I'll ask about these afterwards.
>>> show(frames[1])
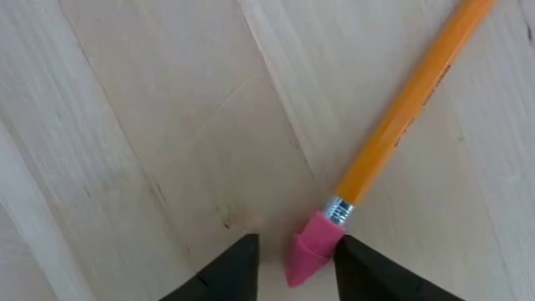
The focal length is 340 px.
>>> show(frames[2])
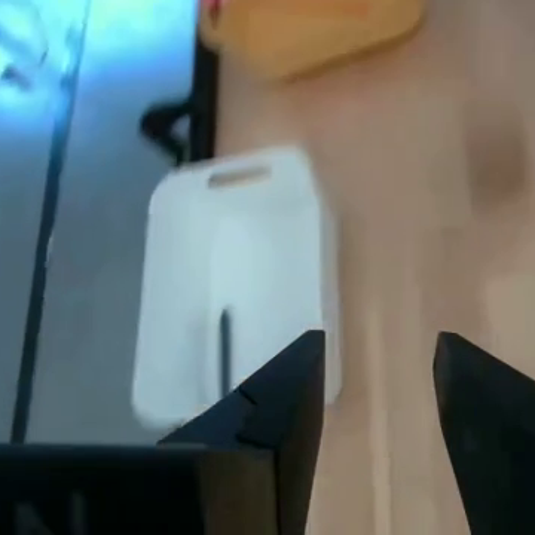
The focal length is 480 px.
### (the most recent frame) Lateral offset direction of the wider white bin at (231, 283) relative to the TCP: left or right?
Left.

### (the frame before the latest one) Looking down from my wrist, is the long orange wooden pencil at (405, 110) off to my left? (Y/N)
N.

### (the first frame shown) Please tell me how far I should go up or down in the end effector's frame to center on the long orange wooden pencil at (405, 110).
Approximately 1.8 inches up.

